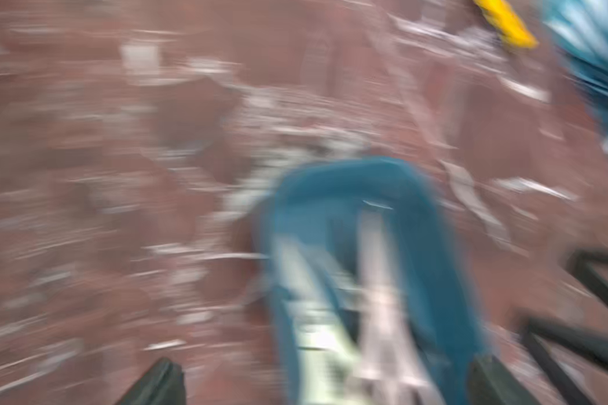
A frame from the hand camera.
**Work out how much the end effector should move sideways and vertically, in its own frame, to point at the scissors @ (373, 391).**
4 cm to the right, 21 cm down

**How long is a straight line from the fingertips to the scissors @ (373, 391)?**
25 cm

